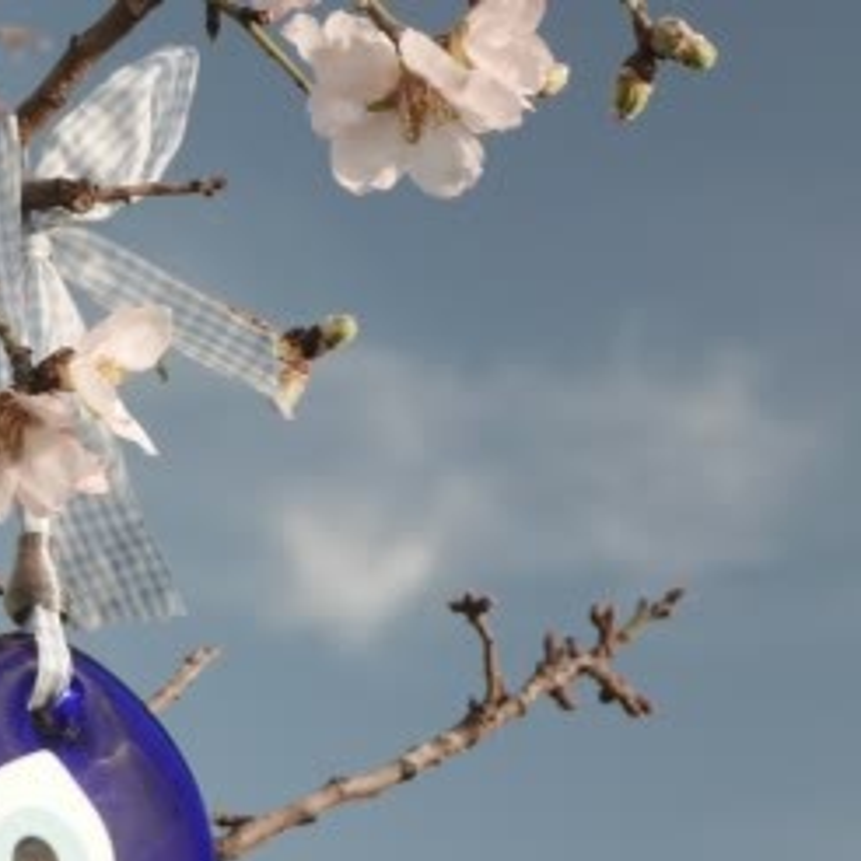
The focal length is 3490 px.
- What's the camera's distance to the blue glass? Measure in inches. Answer in a sentence.
- The blue glass lies at roughly 22.5 inches from the camera.
- Tell me if the almond blossom @ column 400, row 106 would slide into a 0.7 inches opening without touching the sides. Write 1 for yes and 0 for no.
- 0
- From the image, estimate how long the bare branch @ column 467, row 726 really is. Measure in inches. Answer in a sentence.
- The physical length of the bare branch @ column 467, row 726 comes to roughly 4.3 inches.
- Next, the distance between the bare branch @ column 467, row 726 and the checkered ribbon bow @ column 106, row 278. Measure in inches. Answer in a sentence.
- The 3D distance between the bare branch @ column 467, row 726 and the checkered ribbon bow @ column 106, row 278 comes to 6.6 inches.
- which one closer to camera, the checkered ribbon bow or the bare branch @ column 467, row 726? Answer in a sentence.
- When the checkered ribbon bow and the bare branch @ column 467, row 726 are compared by distance to the camera, the closer is the checkered ribbon bow.
- Looking at this photo, what's the depth of the almond blossom @ column 400, row 106? Measure in inches. Answer in a sentence.
- The almond blossom @ column 400, row 106 appears at a camera distance of 23.5 inches.
